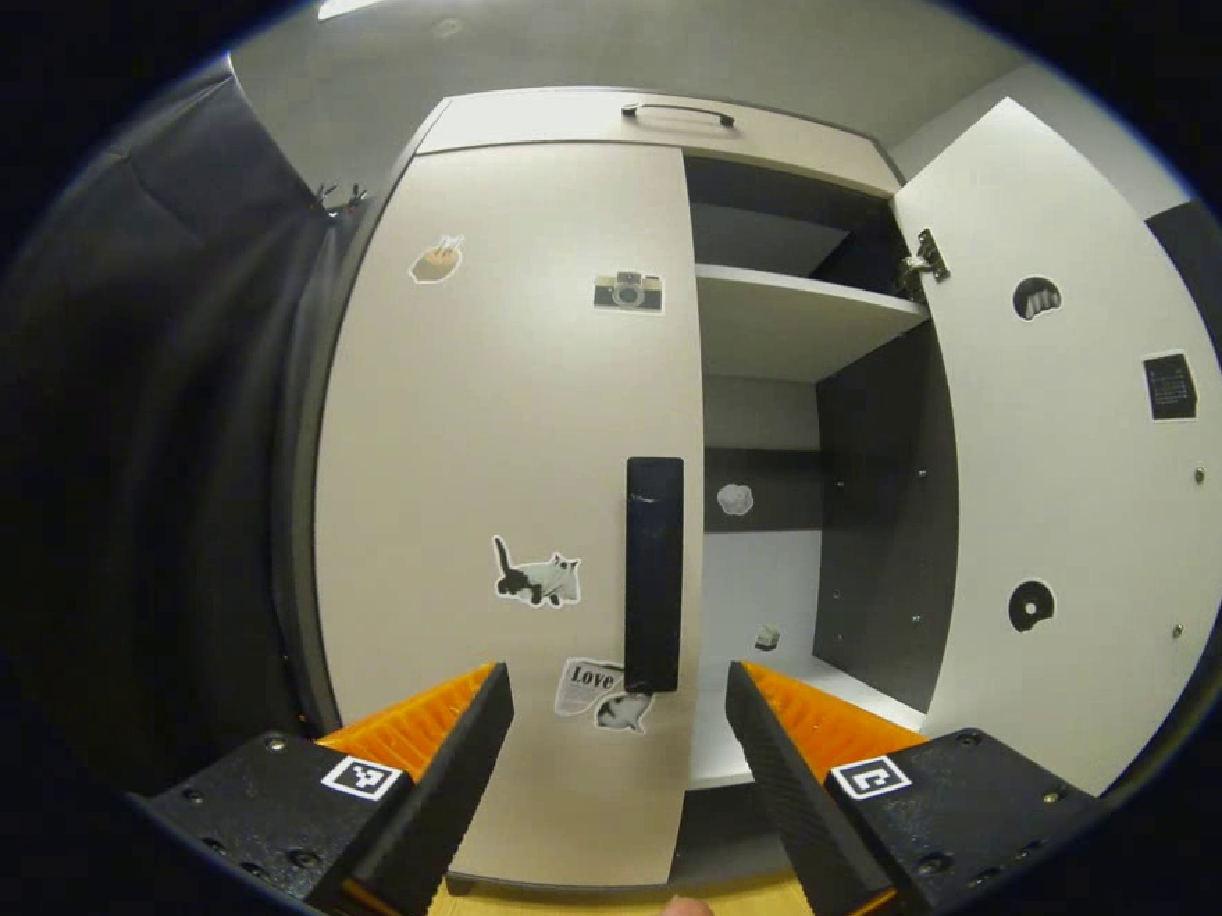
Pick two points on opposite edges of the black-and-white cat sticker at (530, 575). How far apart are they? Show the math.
Physical span ≈ 5.0 cm
Edge pixels: (498, 567), (580, 588)
Span in pixels = √((580 - 498)² + (588 - 567)²) = 85 px
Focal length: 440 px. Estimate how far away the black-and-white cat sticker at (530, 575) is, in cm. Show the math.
Depth = focal length · physical span / span in pixels = 440 · 5.0 / 85 = 25.9 cm
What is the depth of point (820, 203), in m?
0.361
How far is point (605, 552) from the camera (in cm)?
25.5
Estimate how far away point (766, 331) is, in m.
0.416
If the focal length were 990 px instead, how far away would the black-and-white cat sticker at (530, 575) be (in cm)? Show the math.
Depth = focal length · physical span / span in pixels = 990 · 5.0 / 85 = 58.2 cm
